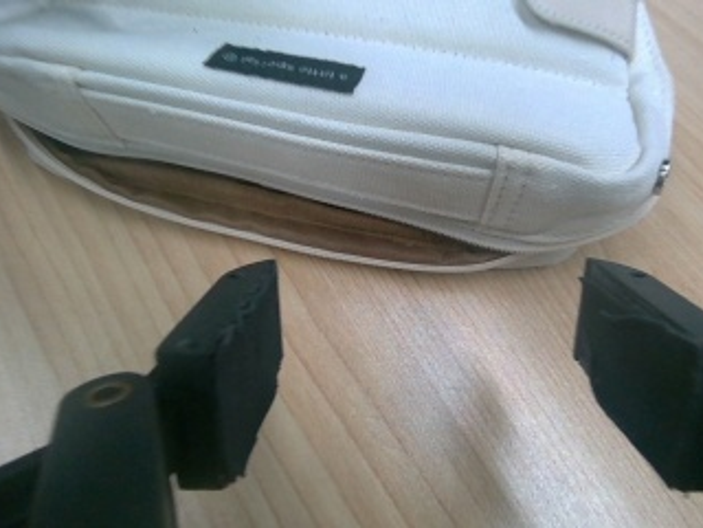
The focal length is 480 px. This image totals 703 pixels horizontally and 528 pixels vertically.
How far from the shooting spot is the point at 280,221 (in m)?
0.162

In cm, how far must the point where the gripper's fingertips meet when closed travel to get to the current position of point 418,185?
3.1

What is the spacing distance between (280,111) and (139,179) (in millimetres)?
71

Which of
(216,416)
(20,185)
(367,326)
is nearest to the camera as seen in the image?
(216,416)

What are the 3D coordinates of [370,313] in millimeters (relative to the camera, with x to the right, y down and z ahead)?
(6, 16, 153)

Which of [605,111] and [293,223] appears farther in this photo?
[293,223]

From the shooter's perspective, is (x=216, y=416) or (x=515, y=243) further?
(x=515, y=243)

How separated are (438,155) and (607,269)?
0.050m

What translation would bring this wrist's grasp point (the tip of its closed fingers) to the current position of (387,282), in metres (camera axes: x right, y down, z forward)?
(-0.005, 0.000, 0.046)

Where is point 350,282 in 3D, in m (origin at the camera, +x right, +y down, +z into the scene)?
(0.000, 0.006, 0.158)

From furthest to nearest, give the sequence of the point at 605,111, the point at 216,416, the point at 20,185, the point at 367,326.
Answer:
the point at 20,185, the point at 367,326, the point at 605,111, the point at 216,416

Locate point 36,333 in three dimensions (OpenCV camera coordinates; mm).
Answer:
(-98, 22, 156)

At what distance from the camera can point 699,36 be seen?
0.197 m

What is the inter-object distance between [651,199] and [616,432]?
0.068 m

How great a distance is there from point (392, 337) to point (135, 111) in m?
0.098

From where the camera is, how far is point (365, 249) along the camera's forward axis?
0.156 metres

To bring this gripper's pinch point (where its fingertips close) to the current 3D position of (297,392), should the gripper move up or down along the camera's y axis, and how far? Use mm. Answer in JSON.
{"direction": "down", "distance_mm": 32}

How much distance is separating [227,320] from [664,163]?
4.57 inches

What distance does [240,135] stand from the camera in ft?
0.427

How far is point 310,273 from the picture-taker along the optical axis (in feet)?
0.524

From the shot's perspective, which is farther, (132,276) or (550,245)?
(132,276)

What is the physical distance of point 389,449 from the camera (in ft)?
0.445

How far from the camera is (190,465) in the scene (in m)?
0.069

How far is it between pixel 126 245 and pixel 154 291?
0.84 inches

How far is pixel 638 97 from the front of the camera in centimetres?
13.3

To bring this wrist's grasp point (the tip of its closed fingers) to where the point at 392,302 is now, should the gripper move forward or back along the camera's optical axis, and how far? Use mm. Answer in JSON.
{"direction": "forward", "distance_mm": 43}

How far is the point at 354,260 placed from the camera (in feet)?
0.515
